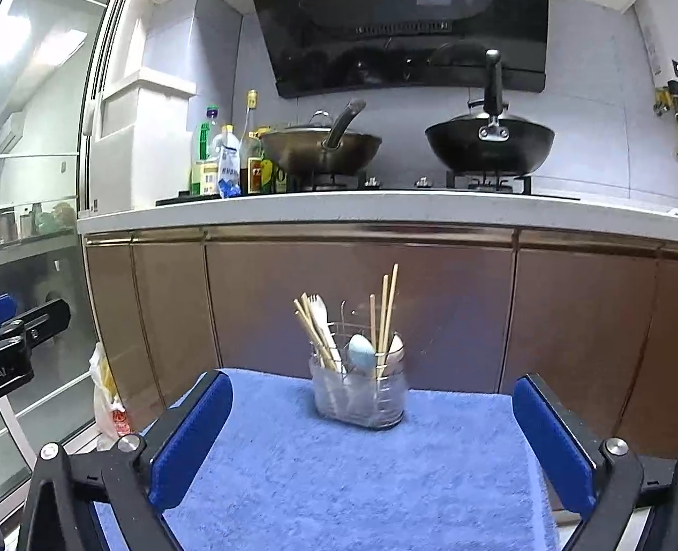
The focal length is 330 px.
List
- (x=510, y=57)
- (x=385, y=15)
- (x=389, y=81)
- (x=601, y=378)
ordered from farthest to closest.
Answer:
(x=389, y=81)
(x=510, y=57)
(x=385, y=15)
(x=601, y=378)

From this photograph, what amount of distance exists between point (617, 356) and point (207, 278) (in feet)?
2.650

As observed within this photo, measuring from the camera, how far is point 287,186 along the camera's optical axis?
1.042 meters

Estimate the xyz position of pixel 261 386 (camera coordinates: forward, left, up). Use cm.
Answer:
(58.3, 14.8, -20.6)

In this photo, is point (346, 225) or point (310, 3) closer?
point (346, 225)

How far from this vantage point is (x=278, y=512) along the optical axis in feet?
0.998

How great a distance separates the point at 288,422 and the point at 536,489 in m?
0.372

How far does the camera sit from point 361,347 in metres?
0.427

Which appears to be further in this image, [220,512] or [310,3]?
[310,3]

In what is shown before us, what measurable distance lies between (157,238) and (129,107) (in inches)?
14.63

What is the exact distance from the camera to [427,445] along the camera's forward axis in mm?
407

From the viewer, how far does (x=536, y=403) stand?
8.1 cm

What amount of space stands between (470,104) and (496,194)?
40.7 cm

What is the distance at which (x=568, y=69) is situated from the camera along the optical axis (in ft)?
2.463

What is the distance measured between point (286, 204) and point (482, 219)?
315mm

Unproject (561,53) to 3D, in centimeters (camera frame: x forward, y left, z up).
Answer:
(74.2, -73.3, 77.2)

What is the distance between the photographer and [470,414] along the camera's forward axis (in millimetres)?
460

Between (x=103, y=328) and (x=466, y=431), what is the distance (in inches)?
39.81

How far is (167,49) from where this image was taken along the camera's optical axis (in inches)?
32.86

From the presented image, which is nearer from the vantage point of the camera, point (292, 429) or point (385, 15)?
point (292, 429)

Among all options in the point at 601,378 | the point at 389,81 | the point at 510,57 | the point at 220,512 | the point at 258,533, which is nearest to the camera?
the point at 258,533

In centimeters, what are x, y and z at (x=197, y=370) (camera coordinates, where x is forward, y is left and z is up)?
(71.1, 34.0, -22.2)

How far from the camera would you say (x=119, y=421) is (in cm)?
88.3
